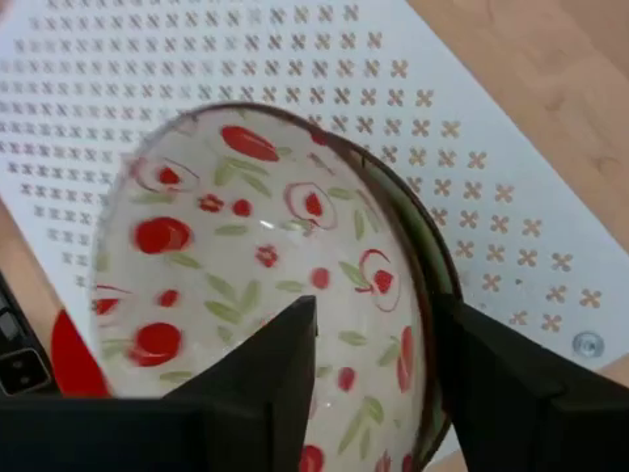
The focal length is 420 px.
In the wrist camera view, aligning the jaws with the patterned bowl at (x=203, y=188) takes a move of 0.050 meters left and 0.023 meters up.
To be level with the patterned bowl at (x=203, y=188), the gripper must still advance 0.035 meters.
